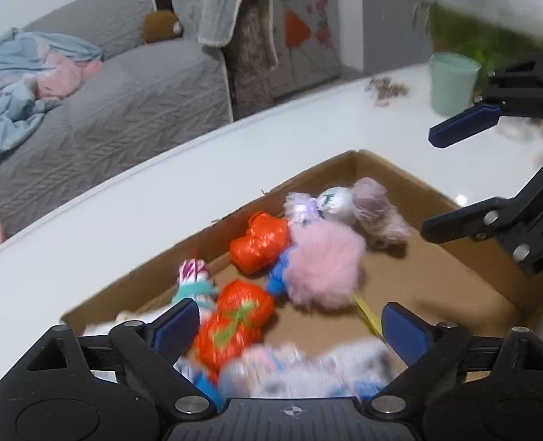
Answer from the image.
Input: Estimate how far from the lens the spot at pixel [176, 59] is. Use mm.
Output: 993
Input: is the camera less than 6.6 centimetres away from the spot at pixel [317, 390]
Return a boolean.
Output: False
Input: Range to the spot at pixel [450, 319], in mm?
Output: 217
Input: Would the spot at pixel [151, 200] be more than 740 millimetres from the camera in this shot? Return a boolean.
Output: False
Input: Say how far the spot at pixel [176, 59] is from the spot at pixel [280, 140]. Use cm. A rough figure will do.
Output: 79
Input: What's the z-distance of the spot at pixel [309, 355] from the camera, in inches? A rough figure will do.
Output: 9
